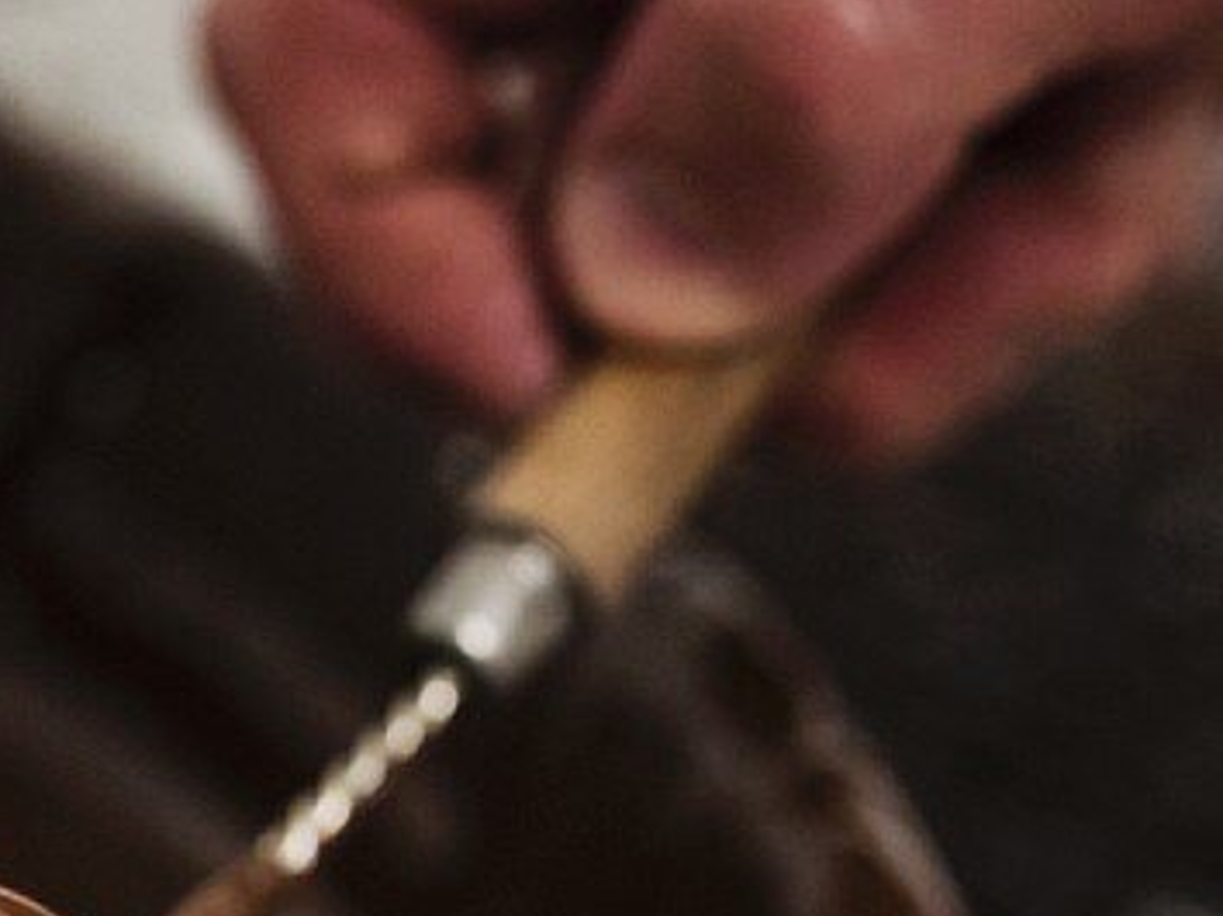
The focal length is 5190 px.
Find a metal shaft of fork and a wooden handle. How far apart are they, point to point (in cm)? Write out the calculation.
Metal shaft of fork: at (285, 852), depth ≈ 36.6 cm
Wooden handle: at (630, 451), depth ≈ 39.4 cm
Gap in the image plane ≈ 4.1 cm
Depth gap = 39.4 - 36.6 = 2.8 cm
Total distance = √(gap in the image plane² + depth gap²) = √(4.1² + 2.8²) = 5.0 cm
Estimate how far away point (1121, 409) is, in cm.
54.9
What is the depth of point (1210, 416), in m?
0.545
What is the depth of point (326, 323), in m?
0.426
